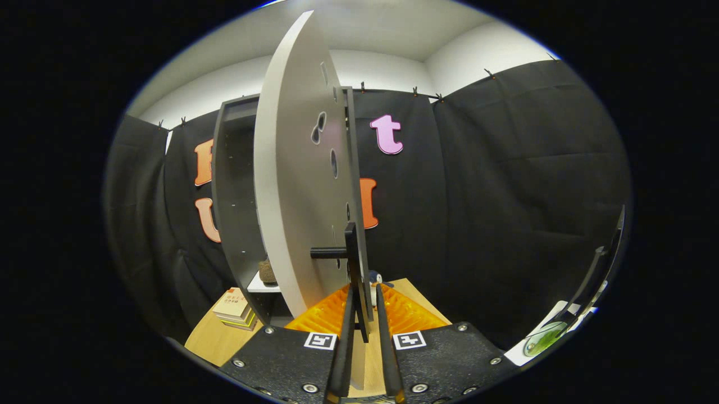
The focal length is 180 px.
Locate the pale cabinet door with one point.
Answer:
(292,185)

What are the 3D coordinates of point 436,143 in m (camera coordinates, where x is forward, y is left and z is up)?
(1.060, -0.469, 0.487)

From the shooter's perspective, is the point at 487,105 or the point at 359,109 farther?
the point at 359,109

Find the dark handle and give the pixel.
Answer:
[342, 252]

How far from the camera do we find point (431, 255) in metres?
1.15

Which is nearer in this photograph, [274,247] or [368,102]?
[274,247]

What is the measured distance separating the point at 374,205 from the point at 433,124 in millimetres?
737

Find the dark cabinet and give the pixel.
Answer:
[235,196]

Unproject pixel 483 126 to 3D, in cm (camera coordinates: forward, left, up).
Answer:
(73.5, -63.5, 50.8)

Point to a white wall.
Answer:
(382,67)

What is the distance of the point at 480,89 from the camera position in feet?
2.08

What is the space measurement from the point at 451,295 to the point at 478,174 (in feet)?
3.14

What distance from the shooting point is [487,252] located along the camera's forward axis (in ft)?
2.73

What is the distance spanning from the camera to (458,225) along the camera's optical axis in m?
1.04

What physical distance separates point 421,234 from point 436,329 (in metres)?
1.12

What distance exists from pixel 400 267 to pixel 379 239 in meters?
0.28

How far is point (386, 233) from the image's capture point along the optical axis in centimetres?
111.6

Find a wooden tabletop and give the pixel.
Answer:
(210, 339)

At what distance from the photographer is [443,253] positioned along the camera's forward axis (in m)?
1.15

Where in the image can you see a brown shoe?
[267,271]

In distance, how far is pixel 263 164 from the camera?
90 millimetres

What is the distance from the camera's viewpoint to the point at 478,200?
87.6cm

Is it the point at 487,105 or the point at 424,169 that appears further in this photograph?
the point at 424,169
